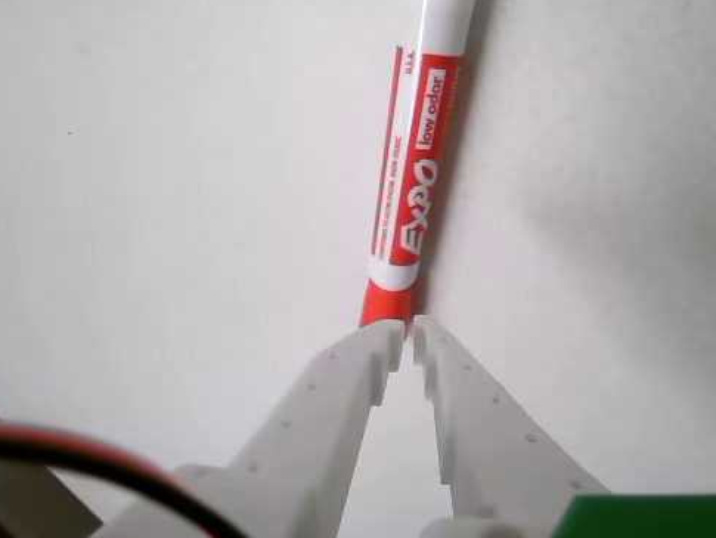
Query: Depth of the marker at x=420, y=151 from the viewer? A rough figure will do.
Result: 13 cm
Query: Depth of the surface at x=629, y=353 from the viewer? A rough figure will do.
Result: 15 cm
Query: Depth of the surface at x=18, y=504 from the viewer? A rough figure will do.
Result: 61 cm
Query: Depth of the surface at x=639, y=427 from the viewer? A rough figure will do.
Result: 16 cm
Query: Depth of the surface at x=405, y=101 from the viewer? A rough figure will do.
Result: 12 cm
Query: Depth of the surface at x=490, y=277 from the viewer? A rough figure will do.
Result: 16 cm
